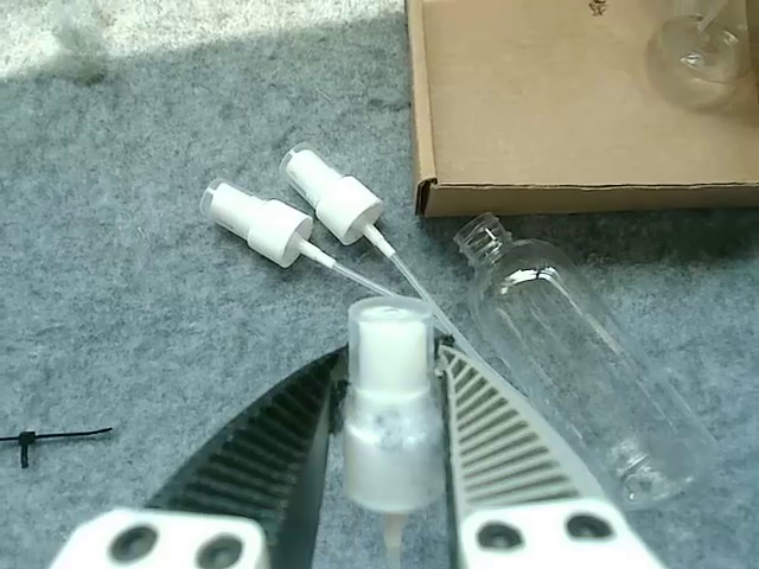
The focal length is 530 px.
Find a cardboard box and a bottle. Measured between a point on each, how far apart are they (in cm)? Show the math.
Cardboard box: pixel (541, 117), depth ≈ 22.6 cm
Bottle: pixel (612, 402), depth ≈ 21.1 cm
Difference across the image ≈ 11.9 cm
Depth difference = 22.6 − 21.1 = 1.5 cm
Straight-line distance = √(difference across the image² + depth difference²) = √(11.9² + 1.5²) = 12.0 cm
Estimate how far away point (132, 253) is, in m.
0.228
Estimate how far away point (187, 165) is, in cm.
23.2
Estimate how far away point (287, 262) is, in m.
0.213
